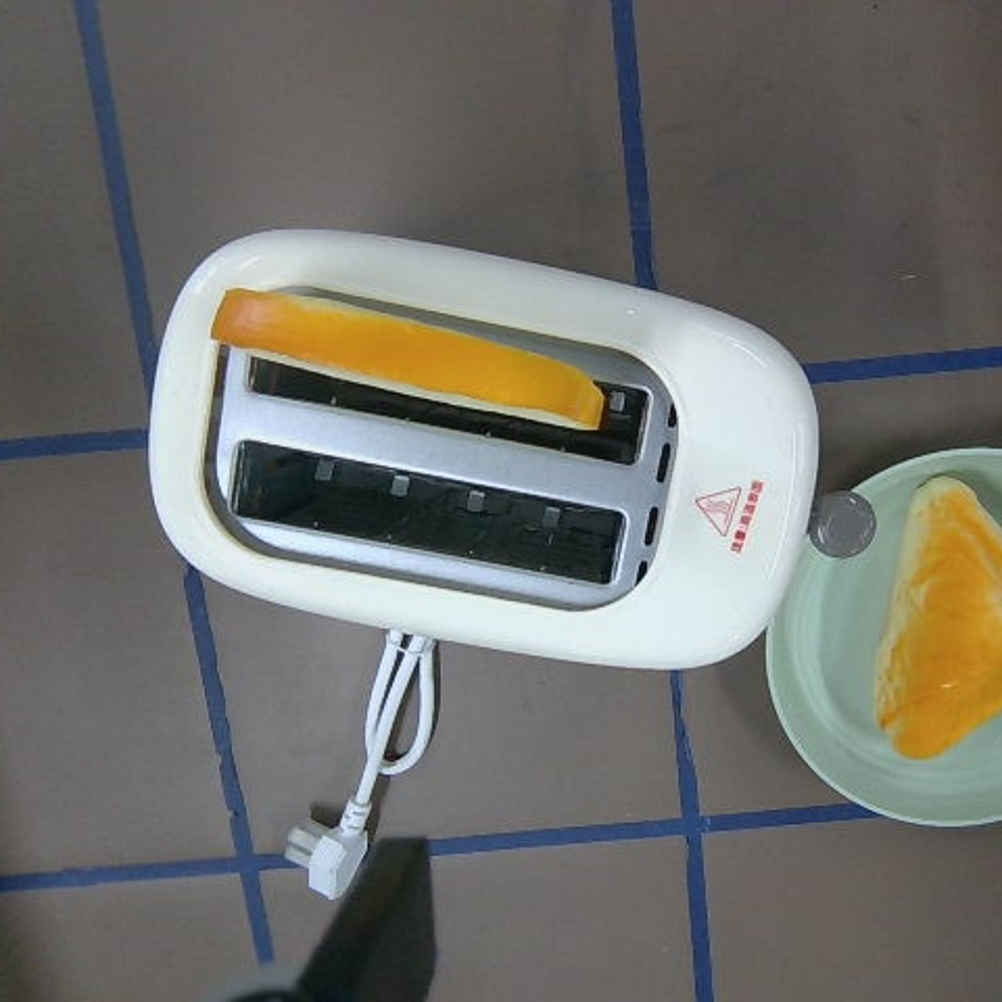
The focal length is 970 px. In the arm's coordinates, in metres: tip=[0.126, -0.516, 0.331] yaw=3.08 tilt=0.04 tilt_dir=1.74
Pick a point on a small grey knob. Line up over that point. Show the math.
Small grey knob: pixel (840, 516)
Spot straight below the gripper: (678, 596)
Error right in the picture ≈ 0.059 m
Error up in the picture ≈ 0.023 m
Picture right, in the arm's axes = (cos(yaw), sin(yaw)) = (cos(3.08), sin(3.08)) = (-0.998, 0.062)
Picture up, in the arm's axes = (-sin(yaw), cos(yaw)) = (-0.062, -0.998)
Move = error right · picture right + error up · picture up = 0.059 · (-0.998, 0.062) + 0.023 · (-0.062, -0.998) = (-0.060, -0.019) m
New position = tip + move = (0.126, -0.516) + (-0.060, -0.019) = (0.066, -0.535) m
Length of the move = √((-0.060)² + (-0.019)²) = 0.063 m
Lined up to begin with (within 0.02 m)? 0.063 ≥ 0.02, so no
